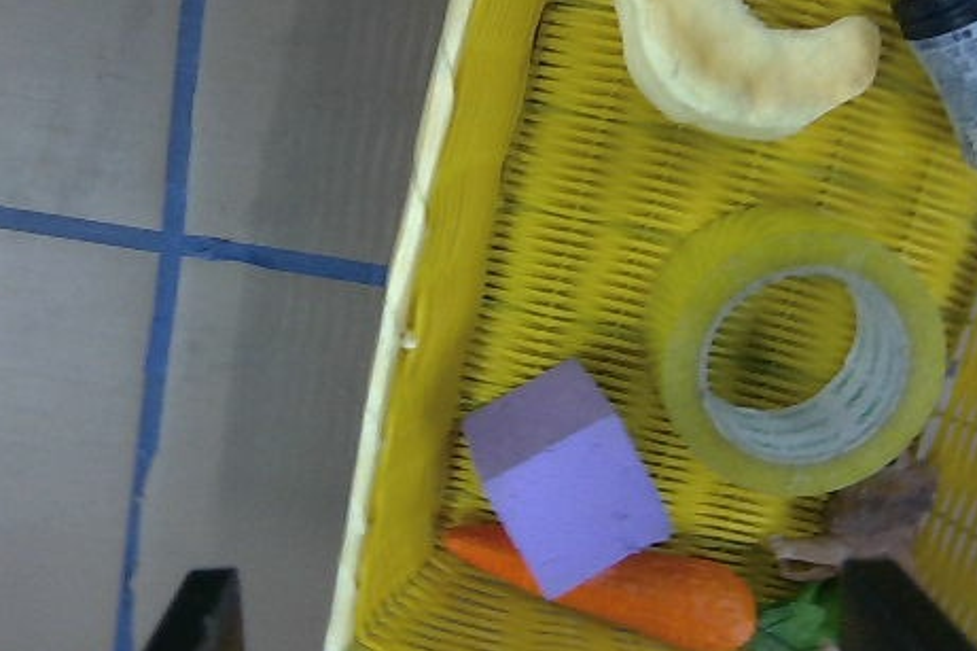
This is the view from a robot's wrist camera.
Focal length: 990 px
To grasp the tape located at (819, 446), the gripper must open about 4.4 in.
